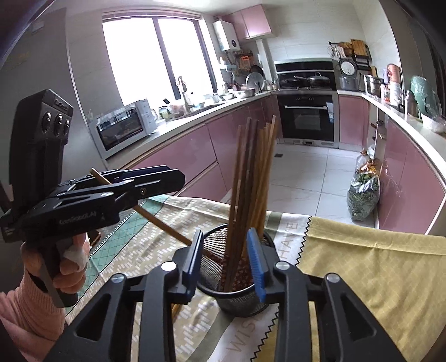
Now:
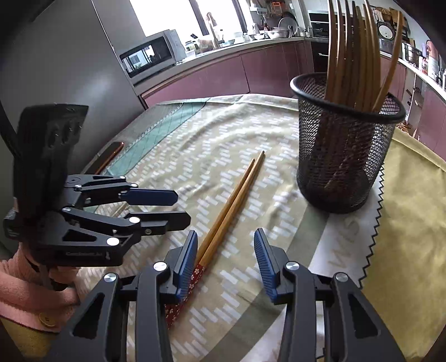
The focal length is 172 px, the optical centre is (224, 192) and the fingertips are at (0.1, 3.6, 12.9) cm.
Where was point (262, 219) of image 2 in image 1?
[190, 319]
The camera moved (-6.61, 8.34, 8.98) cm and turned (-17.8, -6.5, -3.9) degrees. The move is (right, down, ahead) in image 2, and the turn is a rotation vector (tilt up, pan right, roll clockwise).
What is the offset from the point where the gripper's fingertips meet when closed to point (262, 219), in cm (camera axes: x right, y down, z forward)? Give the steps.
Match in image 1: (190, 319)
Lens distortion: too large to triangulate
Estimated depth ≈ 14.7 cm
Right of the camera = (x - centre x) * depth / focal length = (262 - 224) * 14.7 / 172 = 3.2 cm
Down from the camera = (y - centre y) * depth / focal length = (219 - 192) * 14.7 / 172 = 2.3 cm
From the fingertips = (right, down, depth) - fingertips = (3.2, 2.3, 14.7) - (0.1, 3.6, 12.9) = (3.1, -1.3, 1.8) cm
Between the fingers? no
